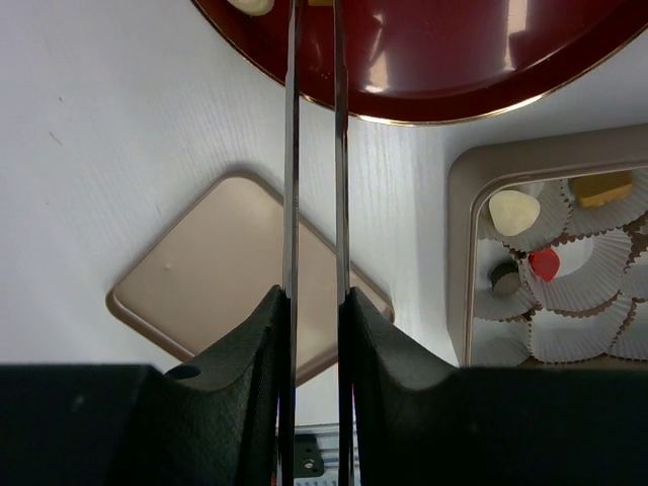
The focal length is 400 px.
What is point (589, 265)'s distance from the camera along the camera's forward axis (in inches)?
11.75

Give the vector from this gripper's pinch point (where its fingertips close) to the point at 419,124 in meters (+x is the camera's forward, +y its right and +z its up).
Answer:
(0.084, 0.059, 0.090)

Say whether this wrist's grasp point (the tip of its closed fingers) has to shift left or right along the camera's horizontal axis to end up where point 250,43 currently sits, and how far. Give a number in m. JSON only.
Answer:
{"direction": "left", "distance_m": 0.038}

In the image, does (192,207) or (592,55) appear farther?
(192,207)

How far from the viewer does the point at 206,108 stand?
258 millimetres

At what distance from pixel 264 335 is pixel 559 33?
240 mm

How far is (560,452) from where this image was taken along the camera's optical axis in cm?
3.1

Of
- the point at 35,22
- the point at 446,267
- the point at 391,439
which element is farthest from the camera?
the point at 446,267

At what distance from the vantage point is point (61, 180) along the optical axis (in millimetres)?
289

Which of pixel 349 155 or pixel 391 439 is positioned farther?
pixel 349 155

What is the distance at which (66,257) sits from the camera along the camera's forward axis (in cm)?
32.5

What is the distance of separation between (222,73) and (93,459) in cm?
25.3

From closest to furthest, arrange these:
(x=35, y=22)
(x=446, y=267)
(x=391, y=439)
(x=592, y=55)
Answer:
(x=391, y=439), (x=592, y=55), (x=35, y=22), (x=446, y=267)

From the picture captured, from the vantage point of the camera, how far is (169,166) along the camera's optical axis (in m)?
0.280

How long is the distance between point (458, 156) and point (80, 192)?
0.900ft

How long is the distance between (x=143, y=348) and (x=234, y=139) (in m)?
0.233

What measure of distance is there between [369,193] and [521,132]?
0.108m

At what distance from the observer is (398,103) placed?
9.47 inches

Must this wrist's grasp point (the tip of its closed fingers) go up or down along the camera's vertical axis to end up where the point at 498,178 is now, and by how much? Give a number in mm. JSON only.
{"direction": "up", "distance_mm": 55}

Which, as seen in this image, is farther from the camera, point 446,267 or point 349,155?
point 446,267

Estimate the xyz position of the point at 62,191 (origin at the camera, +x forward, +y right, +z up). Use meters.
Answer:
(0.294, -0.196, 0.040)

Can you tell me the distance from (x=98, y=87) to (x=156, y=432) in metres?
0.279

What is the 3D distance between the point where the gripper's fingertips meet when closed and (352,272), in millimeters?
173

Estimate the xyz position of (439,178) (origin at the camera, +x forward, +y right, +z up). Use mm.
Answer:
(277, 80, 46)

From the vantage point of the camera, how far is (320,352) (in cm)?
37.0

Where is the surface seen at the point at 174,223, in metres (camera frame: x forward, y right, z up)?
(0.301, -0.114, 0.017)

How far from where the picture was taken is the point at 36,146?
275 millimetres
